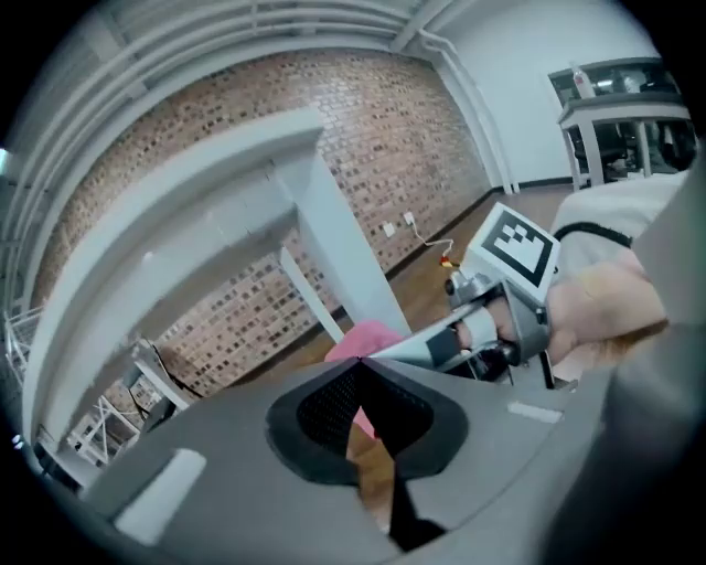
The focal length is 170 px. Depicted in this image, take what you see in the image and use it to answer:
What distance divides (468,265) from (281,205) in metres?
0.172

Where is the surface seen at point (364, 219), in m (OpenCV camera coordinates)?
(0.067, -0.461, 1.288)

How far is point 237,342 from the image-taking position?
1.025m

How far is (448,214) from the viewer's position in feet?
5.462

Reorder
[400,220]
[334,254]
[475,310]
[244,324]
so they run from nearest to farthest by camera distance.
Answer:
[475,310], [334,254], [244,324], [400,220]

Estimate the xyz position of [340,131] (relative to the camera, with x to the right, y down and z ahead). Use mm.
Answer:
(-128, -1168, 1087)

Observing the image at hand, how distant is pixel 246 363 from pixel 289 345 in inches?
14.84

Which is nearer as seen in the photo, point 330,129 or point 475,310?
point 475,310

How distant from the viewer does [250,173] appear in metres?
0.120

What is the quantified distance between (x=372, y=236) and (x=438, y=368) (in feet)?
4.269

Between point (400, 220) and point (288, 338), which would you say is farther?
point (400, 220)

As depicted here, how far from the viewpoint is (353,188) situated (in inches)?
47.82

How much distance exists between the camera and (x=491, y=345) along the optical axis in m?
0.090

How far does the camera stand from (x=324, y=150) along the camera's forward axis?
1075 millimetres

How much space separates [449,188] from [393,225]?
3.195 ft

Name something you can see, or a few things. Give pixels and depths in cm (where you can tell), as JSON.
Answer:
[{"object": "cloth", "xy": [373, 336]}, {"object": "leg", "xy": [332, 237], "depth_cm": 16.4}]

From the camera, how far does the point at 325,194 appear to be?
0.158 m

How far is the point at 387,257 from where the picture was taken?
4.657 feet
